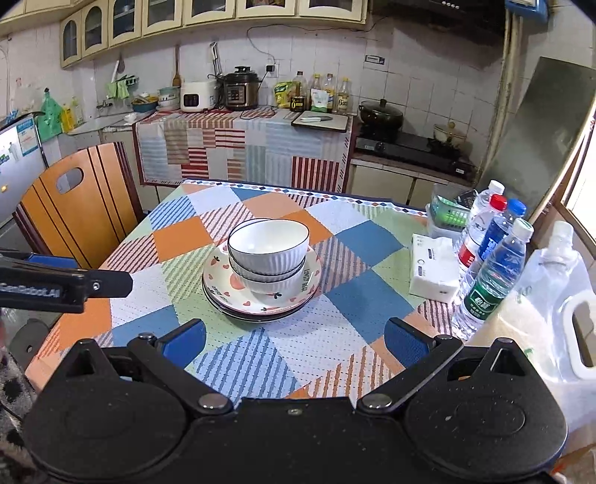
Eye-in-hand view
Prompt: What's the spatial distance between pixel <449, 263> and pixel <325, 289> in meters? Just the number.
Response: 0.245

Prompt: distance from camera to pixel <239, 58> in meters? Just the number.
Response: 1.421

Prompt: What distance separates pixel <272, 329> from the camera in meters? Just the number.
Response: 0.426

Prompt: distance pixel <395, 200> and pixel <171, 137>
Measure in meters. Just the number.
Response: 1.363

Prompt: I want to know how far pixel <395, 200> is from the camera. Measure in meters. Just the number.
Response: 1.439

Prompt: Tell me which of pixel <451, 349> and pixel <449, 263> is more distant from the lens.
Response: pixel <449, 263>

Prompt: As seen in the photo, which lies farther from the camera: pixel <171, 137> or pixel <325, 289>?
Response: pixel <171, 137>

